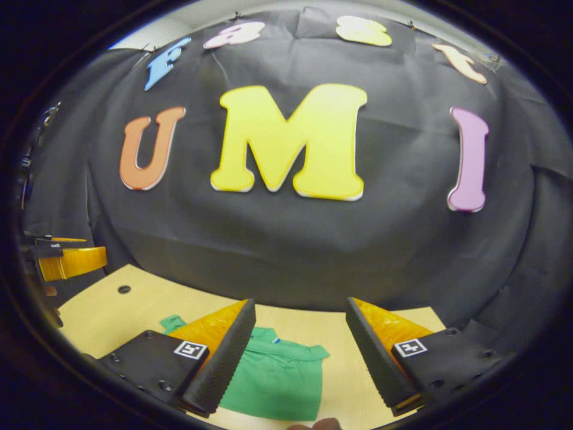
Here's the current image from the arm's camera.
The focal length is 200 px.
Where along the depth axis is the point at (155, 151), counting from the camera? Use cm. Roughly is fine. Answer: 44
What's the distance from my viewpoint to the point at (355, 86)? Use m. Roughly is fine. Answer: 0.33
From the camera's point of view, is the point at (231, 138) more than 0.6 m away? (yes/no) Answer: no
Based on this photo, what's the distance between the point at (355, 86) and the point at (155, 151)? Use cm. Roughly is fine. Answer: 57
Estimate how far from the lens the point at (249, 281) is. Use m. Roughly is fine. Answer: 0.47
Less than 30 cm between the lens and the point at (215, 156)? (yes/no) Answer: no
